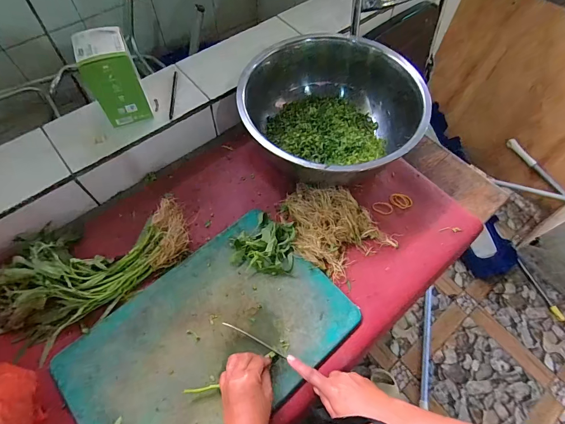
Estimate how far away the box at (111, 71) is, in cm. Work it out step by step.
Edge pixels: (92, 28), (127, 124)
Physical size ≈ 18.9 cm
Size in pixels = √((127 − 92)² + (124 − 28)²) = 102 px
Focal length ≈ 330 px
Distance from the camera = focal length × physical size / size in pixels = 330 × 18.9 / 102 = 61.1 cm
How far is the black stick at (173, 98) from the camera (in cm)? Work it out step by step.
Edge pixels: (176, 71), (170, 120)
Physical size ≈ 10.4 cm
Size in pixels = √((176 − 170)² + (120 − 71)²) = 49 px
Distance from the camera = focal length × physical size / size in pixels = 330 × 10.4 / 49 = 70.0 cm
